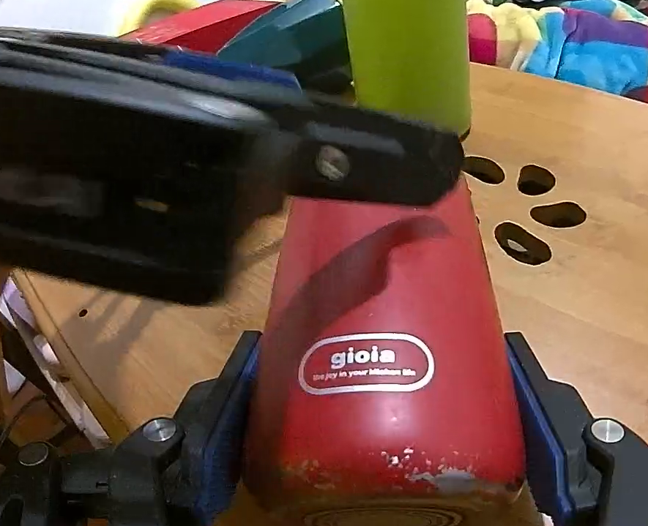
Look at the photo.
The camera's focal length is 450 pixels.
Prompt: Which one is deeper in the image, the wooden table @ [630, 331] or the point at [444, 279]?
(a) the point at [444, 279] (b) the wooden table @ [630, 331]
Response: (b) the wooden table @ [630, 331]

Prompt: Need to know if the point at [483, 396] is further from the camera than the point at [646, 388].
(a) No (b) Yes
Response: (a) No

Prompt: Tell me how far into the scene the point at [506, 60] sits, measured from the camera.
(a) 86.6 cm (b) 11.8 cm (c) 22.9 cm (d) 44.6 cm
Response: (d) 44.6 cm

